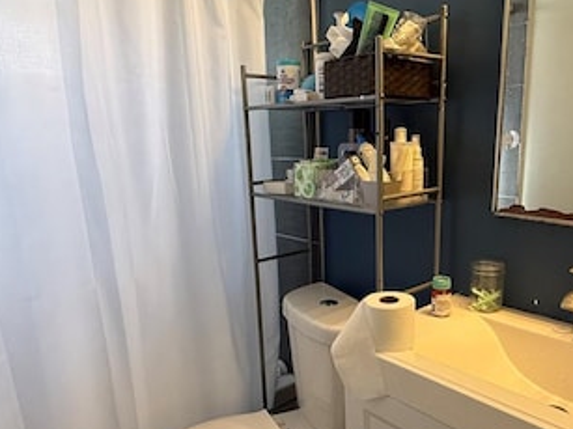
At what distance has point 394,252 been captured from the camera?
1501 millimetres

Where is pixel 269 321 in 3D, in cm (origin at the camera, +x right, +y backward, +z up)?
(-5, -185, -40)

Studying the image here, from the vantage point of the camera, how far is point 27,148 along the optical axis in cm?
134

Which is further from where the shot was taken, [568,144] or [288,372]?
[288,372]

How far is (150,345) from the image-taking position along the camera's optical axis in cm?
160

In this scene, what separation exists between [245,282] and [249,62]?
2.43 feet

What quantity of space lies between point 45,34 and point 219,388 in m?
1.18

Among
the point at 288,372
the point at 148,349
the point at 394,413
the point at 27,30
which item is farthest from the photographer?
the point at 288,372

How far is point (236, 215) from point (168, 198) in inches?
9.5

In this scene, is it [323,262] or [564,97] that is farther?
[323,262]

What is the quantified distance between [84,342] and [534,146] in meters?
1.29

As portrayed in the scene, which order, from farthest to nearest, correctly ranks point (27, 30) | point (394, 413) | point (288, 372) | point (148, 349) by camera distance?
1. point (288, 372)
2. point (148, 349)
3. point (27, 30)
4. point (394, 413)

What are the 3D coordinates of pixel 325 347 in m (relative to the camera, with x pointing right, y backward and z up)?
(0.12, -1.39, -0.38)

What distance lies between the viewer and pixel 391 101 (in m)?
1.21

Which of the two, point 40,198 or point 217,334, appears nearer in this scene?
point 40,198

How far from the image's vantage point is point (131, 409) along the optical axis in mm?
1566

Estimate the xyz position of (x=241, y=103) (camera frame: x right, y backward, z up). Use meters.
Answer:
(-0.13, -1.68, 0.35)

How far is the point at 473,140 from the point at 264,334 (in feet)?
3.30

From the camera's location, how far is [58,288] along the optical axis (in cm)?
141

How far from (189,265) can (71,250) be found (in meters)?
0.36

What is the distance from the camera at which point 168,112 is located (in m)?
1.56

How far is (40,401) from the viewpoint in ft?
4.67

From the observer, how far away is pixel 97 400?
1.50m
